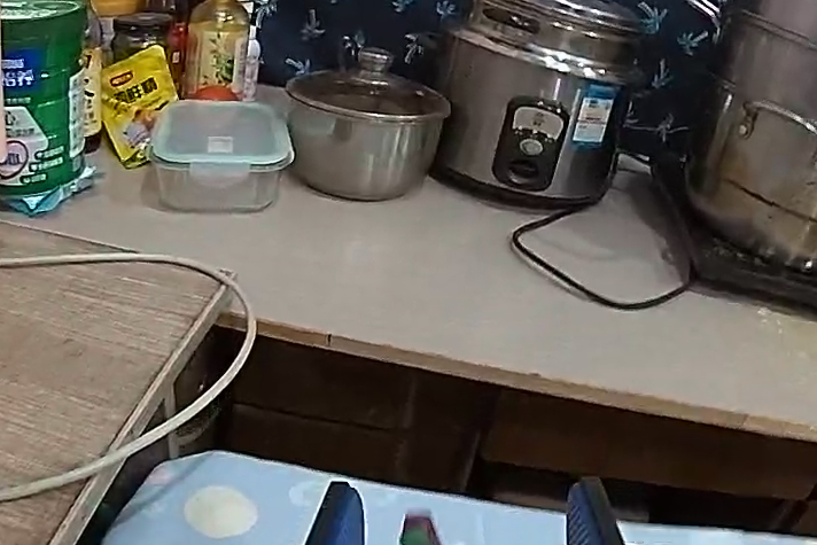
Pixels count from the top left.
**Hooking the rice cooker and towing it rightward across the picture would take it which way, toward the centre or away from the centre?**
away from the centre

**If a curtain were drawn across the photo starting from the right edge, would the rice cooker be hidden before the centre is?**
yes

